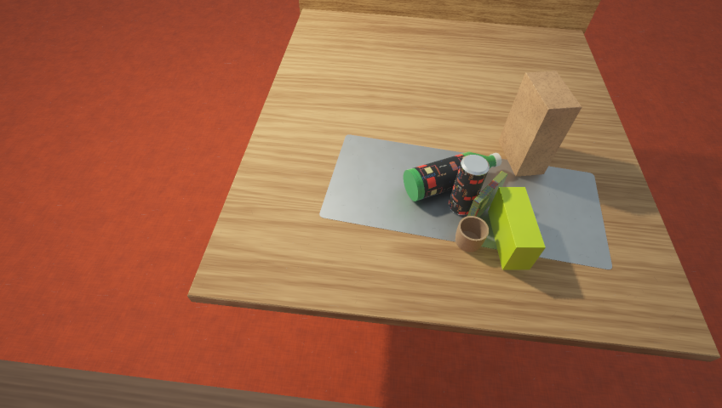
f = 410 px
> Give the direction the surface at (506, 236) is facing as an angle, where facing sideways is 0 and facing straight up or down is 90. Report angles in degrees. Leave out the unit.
0
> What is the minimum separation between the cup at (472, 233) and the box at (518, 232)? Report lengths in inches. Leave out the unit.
1.0
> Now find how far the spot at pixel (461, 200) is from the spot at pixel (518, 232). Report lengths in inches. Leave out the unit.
5.2
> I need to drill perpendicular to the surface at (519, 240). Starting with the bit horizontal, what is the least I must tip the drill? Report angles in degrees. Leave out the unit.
89
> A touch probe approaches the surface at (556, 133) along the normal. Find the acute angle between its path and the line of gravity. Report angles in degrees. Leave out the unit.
90
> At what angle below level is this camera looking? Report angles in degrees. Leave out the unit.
52
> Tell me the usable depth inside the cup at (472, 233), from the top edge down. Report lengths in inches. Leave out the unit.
1.7
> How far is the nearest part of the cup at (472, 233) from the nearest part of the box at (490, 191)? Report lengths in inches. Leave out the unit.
0.3
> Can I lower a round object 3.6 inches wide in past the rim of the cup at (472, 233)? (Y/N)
N
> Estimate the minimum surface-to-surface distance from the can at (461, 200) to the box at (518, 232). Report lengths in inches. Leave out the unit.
1.2
